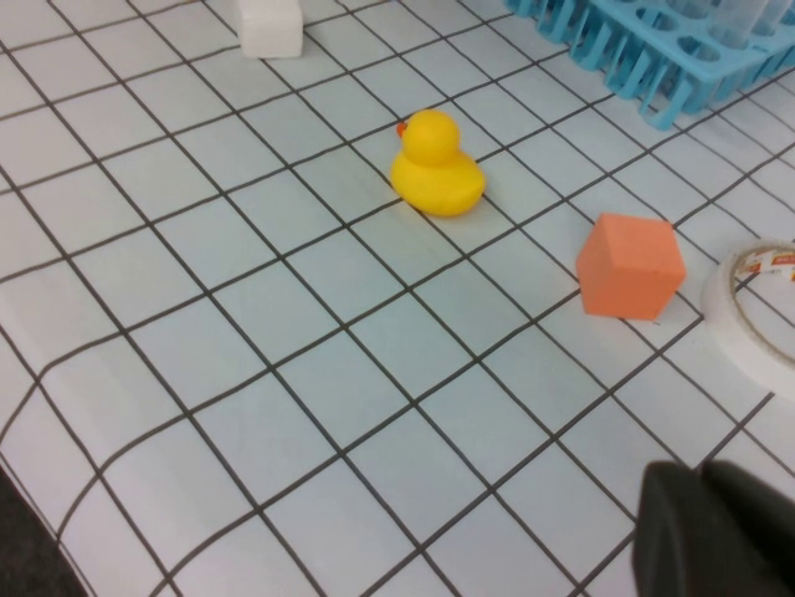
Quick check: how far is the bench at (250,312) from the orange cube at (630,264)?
Just about 0.178 meters.
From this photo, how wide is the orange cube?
roughly 0.055 meters
